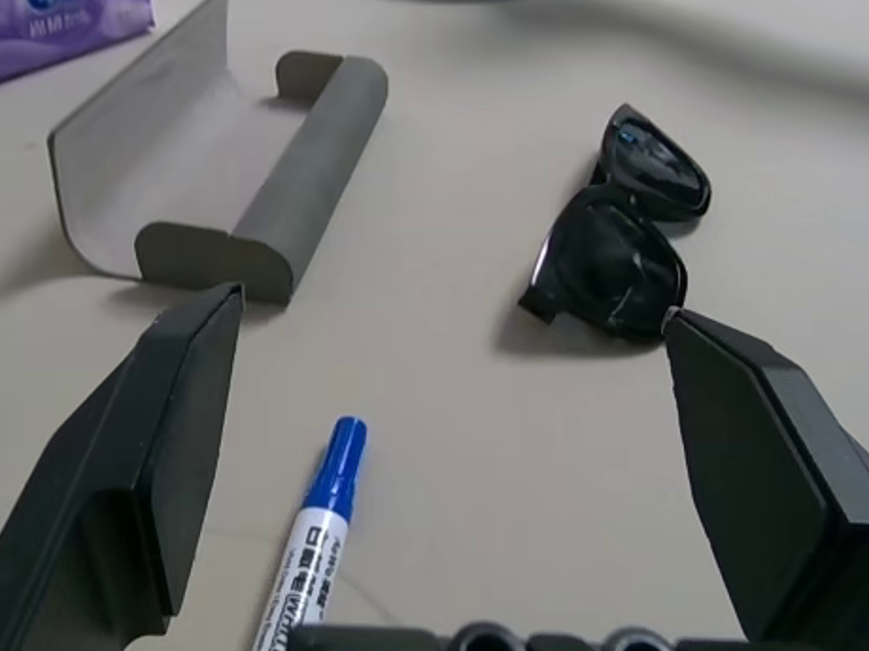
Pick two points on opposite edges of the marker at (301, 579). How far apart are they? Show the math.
Real span ~ 1.3 cm
Edges: (277, 571), (329, 588)
Span in pixels = sqrt((329 - 277)**2 + (588 - 571)**2) = 55 px
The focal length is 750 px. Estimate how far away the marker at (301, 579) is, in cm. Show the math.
Distance = focal length * real span / span in pixels = 750 * 1.3 / 55 = 17.7 cm
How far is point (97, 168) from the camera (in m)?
0.279
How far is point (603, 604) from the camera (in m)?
0.191
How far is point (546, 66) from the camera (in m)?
0.430
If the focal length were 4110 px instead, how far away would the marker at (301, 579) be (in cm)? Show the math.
Distance = focal length * real span / span in pixels = 4110 * 1.3 / 55 = 97.1 cm
